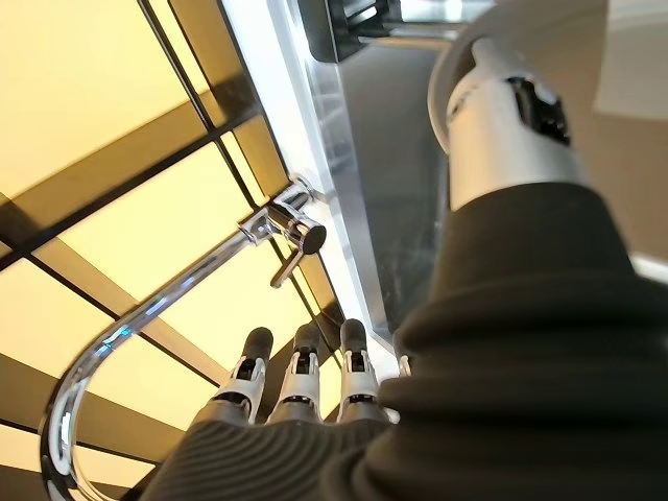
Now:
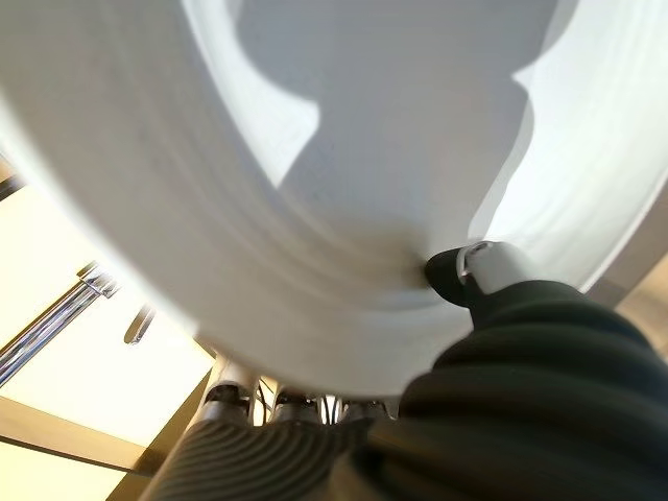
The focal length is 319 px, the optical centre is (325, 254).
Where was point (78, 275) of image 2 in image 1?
[239, 223]
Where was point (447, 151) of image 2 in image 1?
out of view
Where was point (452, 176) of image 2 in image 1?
out of view
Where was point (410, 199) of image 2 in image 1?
out of view
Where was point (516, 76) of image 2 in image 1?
out of view
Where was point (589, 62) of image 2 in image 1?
out of view
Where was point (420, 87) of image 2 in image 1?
out of view
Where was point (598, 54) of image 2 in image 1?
out of view
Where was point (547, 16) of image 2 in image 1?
out of view
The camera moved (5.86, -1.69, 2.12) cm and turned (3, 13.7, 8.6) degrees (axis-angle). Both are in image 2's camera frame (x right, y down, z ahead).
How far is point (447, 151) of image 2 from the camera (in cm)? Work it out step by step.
In image 1: out of view, so can't triangulate
Estimated depth ~ 12.8 cm
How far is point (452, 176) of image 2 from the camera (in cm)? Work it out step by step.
In image 1: out of view, so can't triangulate
Estimated depth ~ 13.0 cm
